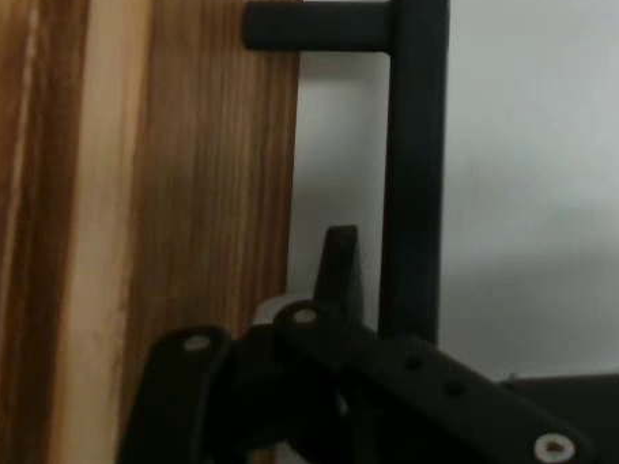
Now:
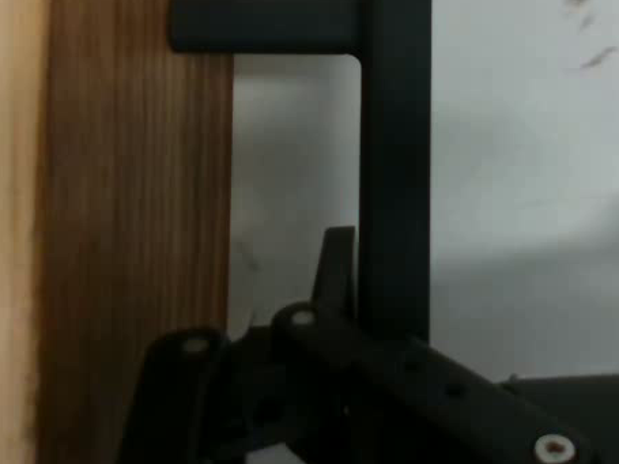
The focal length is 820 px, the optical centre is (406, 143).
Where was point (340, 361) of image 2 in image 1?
on the gripper
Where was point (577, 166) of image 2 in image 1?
out of view
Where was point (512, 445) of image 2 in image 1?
on the gripper
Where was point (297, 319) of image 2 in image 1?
on the gripper
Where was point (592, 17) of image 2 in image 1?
out of view
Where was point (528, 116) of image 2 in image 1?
out of view
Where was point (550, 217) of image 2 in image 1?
out of view
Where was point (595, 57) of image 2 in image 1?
out of view
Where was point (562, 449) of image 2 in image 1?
on the gripper
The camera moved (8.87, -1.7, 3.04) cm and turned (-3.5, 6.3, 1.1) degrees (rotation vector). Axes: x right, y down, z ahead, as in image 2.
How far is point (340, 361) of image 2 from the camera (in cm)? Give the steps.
Same point in image 1: it moves with the camera, so can't triangulate
Depth ≈ 11.8 cm
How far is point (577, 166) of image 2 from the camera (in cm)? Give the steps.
Same point in image 1: out of view, so can't triangulate
Depth ≈ 22.7 cm
